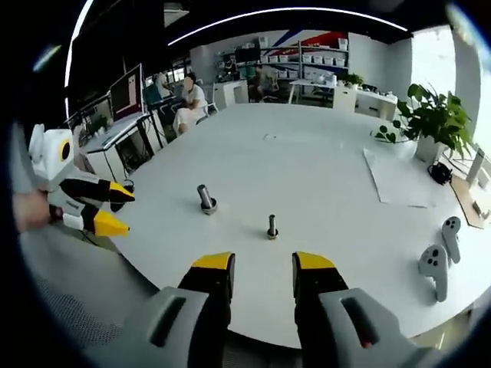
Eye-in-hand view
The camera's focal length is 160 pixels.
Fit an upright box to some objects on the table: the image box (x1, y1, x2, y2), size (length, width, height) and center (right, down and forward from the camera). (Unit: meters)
- metal bolt: [197, 184, 213, 209]; [0.017, 0.017, 0.067]; [-0.080, 0.035, 0.332] m

